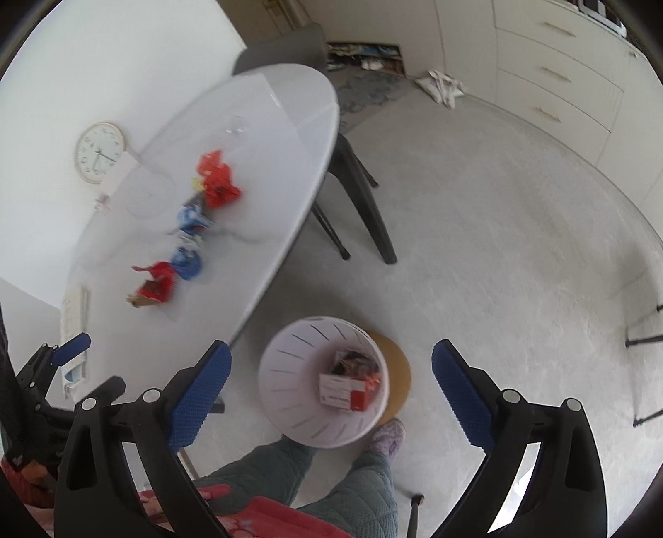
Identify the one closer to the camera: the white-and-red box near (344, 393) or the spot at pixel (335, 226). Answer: The white-and-red box near (344, 393)
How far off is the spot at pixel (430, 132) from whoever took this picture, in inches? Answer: 49.2 inches
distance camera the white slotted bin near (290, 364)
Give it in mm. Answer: 542 millimetres
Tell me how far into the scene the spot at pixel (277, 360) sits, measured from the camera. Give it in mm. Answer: 500 millimetres
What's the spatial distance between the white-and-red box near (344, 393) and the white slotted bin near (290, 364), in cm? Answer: 14.6 centimetres
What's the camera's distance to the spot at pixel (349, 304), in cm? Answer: 101.8 centimetres
